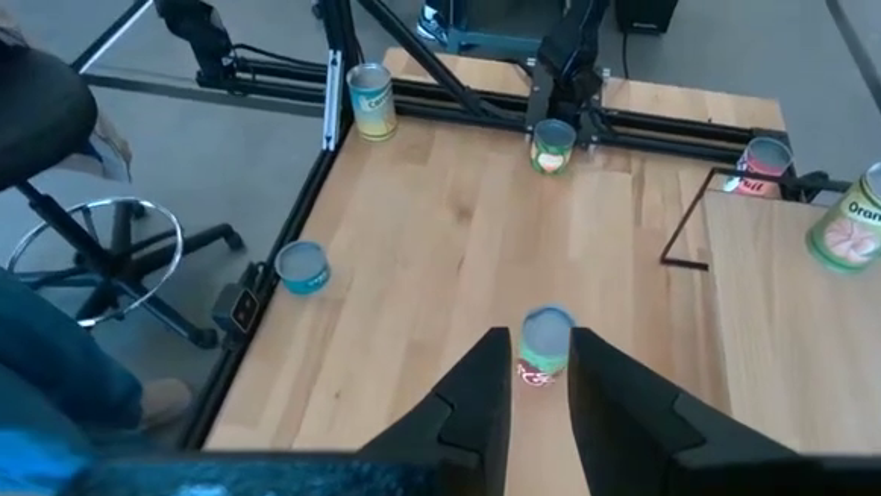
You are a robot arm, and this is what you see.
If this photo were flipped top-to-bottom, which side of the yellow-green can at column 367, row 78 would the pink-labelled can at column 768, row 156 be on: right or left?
Right.

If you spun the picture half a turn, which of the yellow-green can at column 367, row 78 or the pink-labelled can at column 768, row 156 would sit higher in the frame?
The pink-labelled can.

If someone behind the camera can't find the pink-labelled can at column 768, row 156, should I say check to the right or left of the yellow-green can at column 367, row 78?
Right.

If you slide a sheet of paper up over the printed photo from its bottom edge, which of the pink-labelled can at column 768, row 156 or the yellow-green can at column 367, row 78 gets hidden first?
The pink-labelled can.

